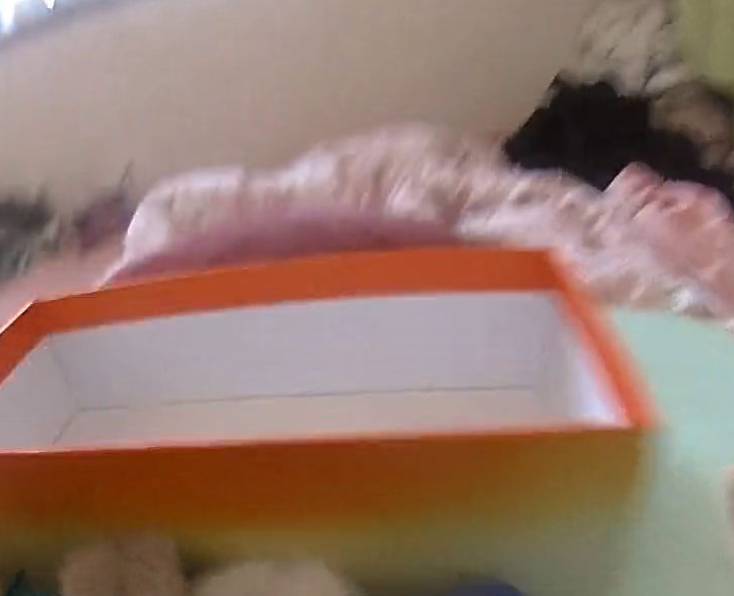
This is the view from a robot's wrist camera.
From the spot at pixel [7, 61], how far is the spot at pixel [656, 338]? Use meters. Use a full sentence. In the real scene, the spot at pixel [7, 61] and the spot at pixel [656, 338] are separated by 1.509 m, point to point.
Estimate the real-world distance between the spot at pixel [194, 221] and the spot at pixel [580, 401]. Use meters. Use a full sentence. The 3D distance between the spot at pixel [194, 221] and the spot at pixel [580, 401] comes to 0.647 m.
what is distance of the spot at pixel [580, 401] to the camera
Use meters. Use a full sentence. From where the picture was taken, the spot at pixel [580, 401] is about 0.213 m away.
what is distance of the spot at pixel [656, 338] to the camera
Use meters. Use a full sentence. From where the picture was taken, the spot at pixel [656, 338] is about 0.333 m away.
